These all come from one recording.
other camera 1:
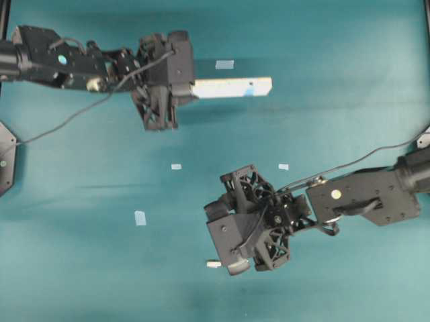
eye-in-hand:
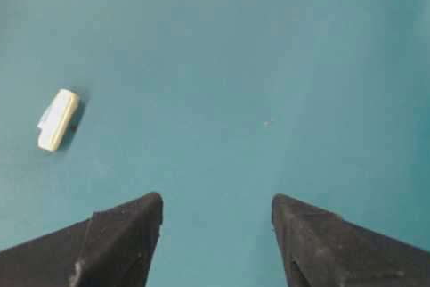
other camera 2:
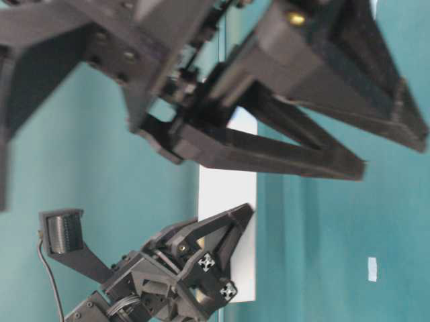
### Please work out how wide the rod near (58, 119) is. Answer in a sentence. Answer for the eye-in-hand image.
My estimate is 1.4 centimetres.

